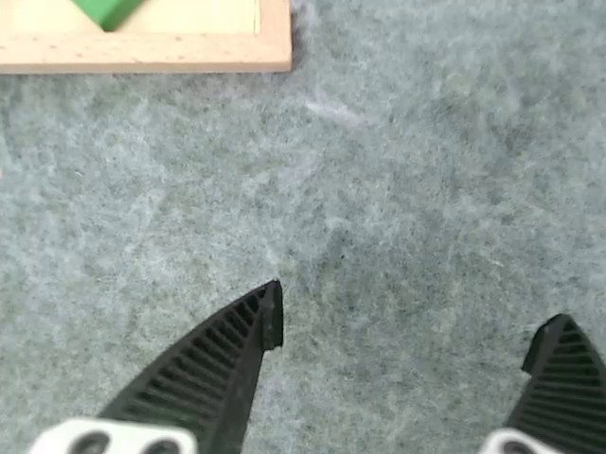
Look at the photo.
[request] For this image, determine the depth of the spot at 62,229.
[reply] About 0.14 m.
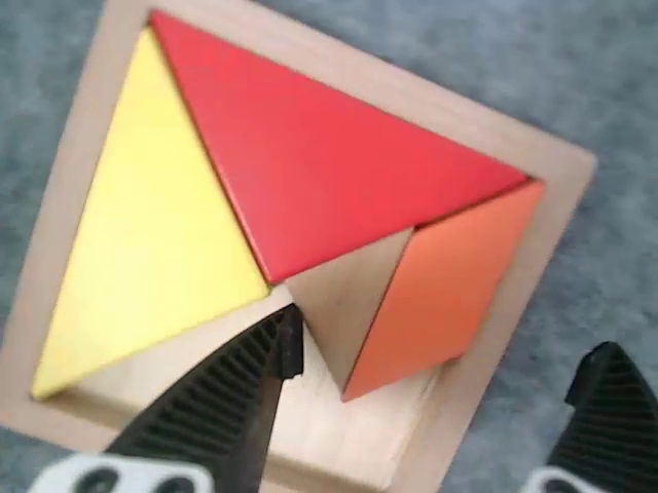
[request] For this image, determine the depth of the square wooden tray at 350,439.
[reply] About 0.14 m.
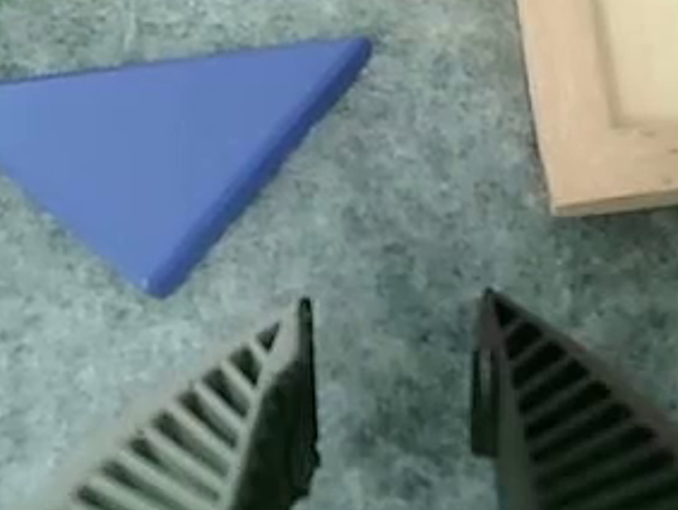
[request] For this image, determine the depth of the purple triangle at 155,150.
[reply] About 0.16 m.
